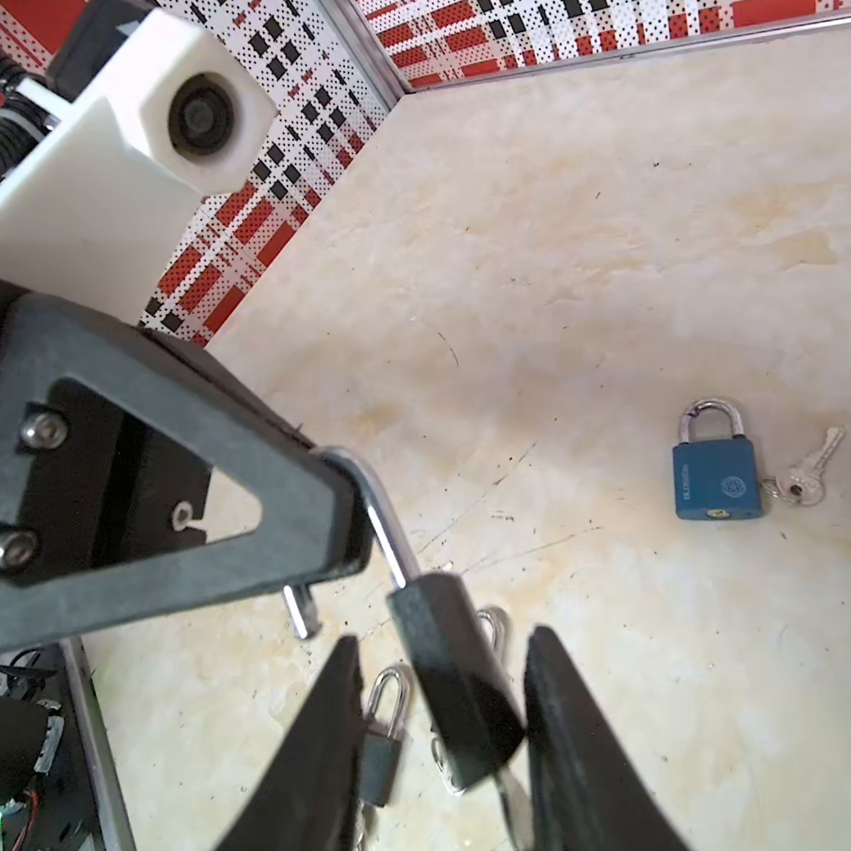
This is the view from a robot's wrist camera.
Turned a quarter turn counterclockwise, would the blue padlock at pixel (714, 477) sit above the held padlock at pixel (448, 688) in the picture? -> yes
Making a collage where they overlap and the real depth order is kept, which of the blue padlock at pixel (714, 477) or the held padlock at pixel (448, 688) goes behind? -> the blue padlock
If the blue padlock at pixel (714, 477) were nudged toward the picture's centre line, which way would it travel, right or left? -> left
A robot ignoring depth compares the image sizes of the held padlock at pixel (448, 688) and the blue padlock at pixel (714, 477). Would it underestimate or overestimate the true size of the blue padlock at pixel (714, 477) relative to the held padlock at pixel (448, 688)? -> underestimate
